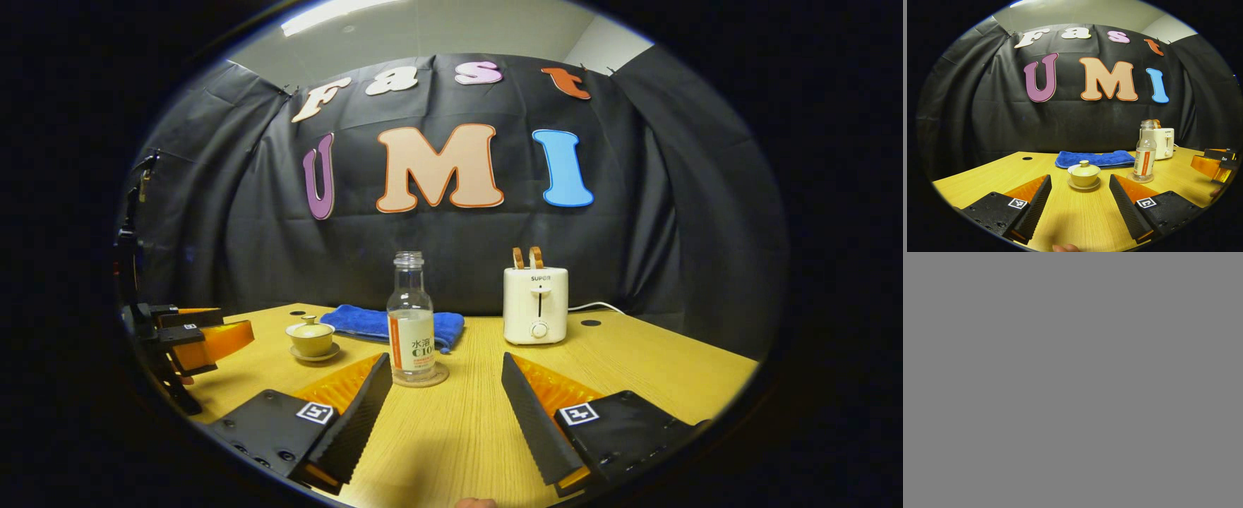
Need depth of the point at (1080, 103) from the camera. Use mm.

~598 mm

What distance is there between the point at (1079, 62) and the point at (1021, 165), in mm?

~700 mm

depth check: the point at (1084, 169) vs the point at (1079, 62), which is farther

The point at (1079, 62)

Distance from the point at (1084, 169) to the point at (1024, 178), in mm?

~201 mm

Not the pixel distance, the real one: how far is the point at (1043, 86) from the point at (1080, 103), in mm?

~237 mm

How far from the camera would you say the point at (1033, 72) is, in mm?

~576 mm

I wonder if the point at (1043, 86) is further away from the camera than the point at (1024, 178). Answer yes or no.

Yes

